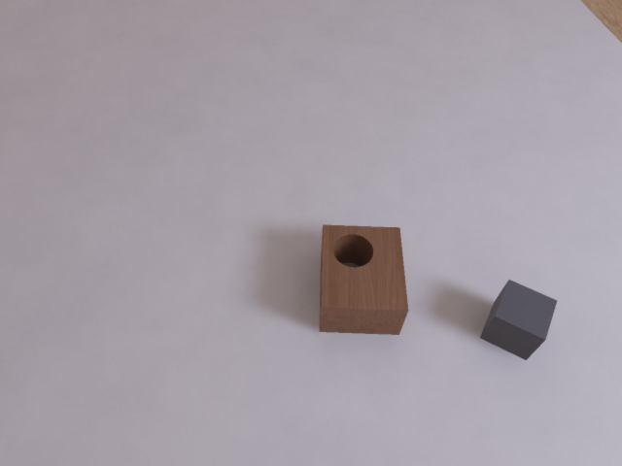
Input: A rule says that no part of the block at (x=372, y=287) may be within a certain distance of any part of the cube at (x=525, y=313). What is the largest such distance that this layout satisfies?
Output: 61 millimeters
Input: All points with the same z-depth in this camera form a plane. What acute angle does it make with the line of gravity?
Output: 53 deg
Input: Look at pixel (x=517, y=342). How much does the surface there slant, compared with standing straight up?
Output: 0 deg
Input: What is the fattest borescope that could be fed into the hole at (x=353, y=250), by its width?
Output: 31 millimeters
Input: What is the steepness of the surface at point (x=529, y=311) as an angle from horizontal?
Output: 0 deg
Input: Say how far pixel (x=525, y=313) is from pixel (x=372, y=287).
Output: 109 millimeters
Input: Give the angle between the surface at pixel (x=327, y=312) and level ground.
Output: 89 deg
